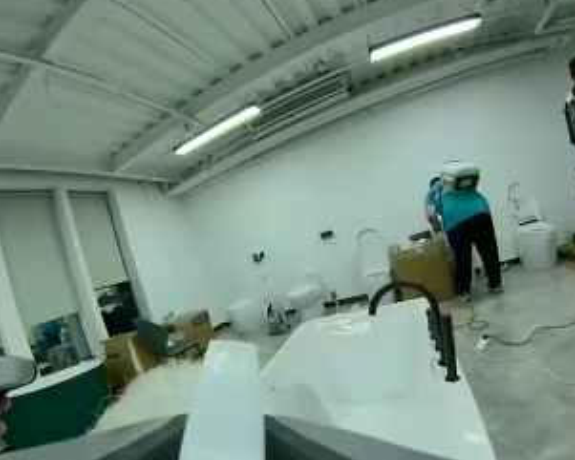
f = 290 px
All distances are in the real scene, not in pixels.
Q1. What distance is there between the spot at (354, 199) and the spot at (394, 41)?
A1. 194.5 centimeters

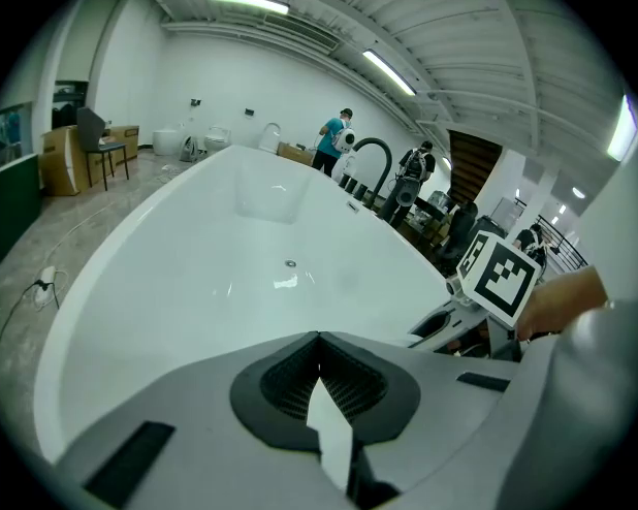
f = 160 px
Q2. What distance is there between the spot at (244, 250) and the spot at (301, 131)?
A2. 320.9 centimeters

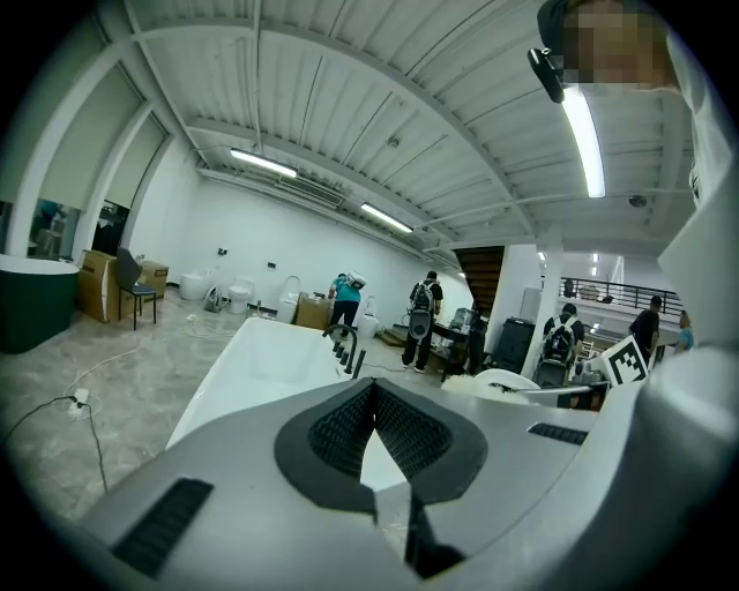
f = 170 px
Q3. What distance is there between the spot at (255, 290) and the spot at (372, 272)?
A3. 275.0 centimeters

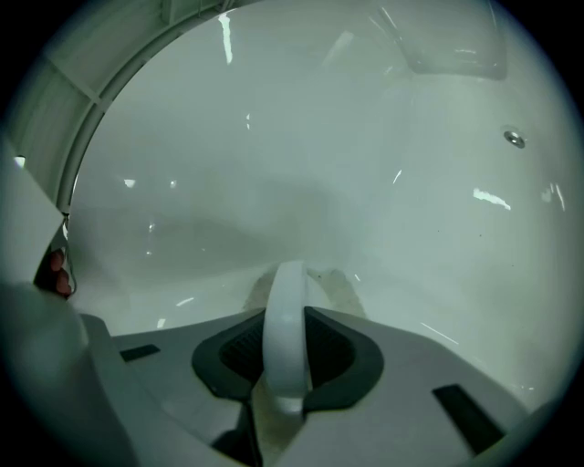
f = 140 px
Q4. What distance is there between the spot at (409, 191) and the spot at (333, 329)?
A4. 31.5 centimeters

